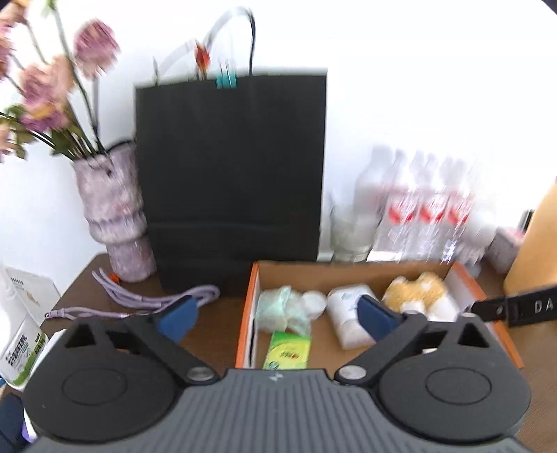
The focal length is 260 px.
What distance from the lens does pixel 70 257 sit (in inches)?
20.58

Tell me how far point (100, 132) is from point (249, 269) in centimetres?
38.0

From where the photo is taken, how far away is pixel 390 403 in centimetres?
4.5

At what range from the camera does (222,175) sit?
319mm

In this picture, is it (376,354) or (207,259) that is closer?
(376,354)

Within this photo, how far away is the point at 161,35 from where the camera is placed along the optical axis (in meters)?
0.301

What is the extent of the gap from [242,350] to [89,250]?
502 millimetres

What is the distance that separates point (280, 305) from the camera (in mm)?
316

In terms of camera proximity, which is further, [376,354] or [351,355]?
[351,355]

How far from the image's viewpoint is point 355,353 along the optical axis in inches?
12.02

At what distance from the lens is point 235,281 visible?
15.40 inches

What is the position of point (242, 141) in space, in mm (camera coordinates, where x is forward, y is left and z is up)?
(298, 43, 111)

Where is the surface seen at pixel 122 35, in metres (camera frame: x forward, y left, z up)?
(0.291, 0.273, 0.346)

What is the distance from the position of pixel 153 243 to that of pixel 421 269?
16.52 inches

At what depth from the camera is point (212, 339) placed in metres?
0.330

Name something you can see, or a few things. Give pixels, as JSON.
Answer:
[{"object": "purple cord", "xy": [139, 300]}]

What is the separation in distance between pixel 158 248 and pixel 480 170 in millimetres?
613

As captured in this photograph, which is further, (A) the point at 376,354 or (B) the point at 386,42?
(B) the point at 386,42
